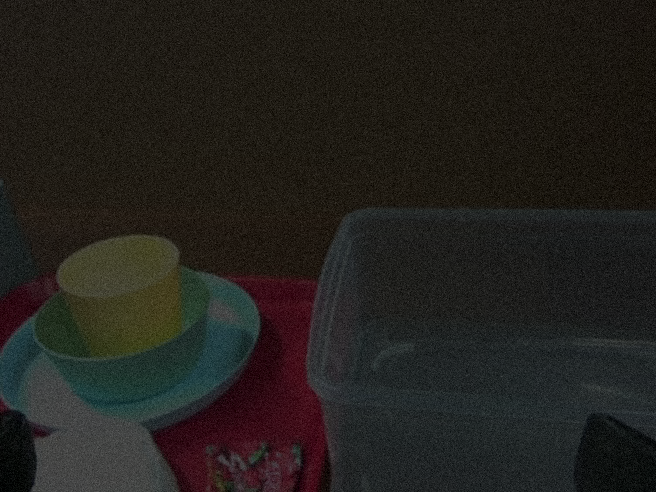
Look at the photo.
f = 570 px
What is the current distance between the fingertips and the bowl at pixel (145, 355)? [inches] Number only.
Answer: 10.3
